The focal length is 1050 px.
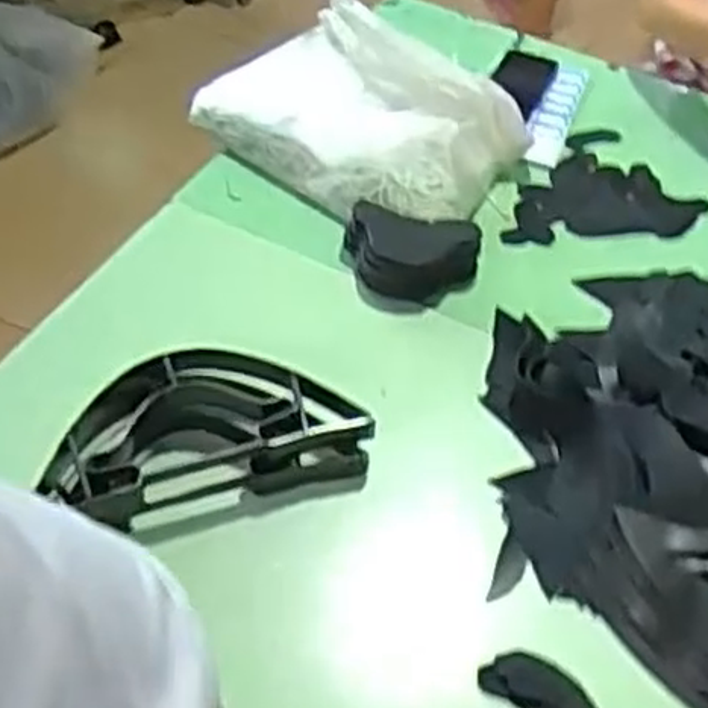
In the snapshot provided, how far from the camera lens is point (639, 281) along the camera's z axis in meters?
1.062

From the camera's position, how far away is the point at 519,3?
2.452 metres

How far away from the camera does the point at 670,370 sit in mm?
964

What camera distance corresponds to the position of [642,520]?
874 millimetres

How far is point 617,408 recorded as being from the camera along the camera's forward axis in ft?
3.077

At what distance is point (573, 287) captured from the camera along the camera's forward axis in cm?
105.6

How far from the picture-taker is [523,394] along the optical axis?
36.61 inches

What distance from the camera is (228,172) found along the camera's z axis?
1104 mm

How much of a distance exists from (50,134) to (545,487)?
145.1cm

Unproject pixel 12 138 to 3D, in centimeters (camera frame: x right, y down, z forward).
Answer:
(-64.4, -40.8, 199.5)

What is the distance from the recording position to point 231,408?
889 millimetres

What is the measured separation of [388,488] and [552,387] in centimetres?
17.4

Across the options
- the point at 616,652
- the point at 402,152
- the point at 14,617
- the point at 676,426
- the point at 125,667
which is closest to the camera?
the point at 14,617

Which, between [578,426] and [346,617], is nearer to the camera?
[346,617]

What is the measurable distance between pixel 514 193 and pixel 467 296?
0.571 feet

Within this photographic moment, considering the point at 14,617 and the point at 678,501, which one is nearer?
the point at 14,617

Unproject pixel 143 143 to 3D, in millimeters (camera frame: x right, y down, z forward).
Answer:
(-421, -422, 2097)

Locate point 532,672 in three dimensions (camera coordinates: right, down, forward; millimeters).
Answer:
(134, 235, 802)

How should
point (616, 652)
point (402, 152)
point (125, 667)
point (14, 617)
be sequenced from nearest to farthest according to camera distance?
point (14, 617) < point (125, 667) < point (616, 652) < point (402, 152)

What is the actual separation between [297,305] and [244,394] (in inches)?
7.19

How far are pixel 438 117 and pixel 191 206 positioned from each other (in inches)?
10.94

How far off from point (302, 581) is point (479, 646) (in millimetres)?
144

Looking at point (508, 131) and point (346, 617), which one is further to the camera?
point (508, 131)
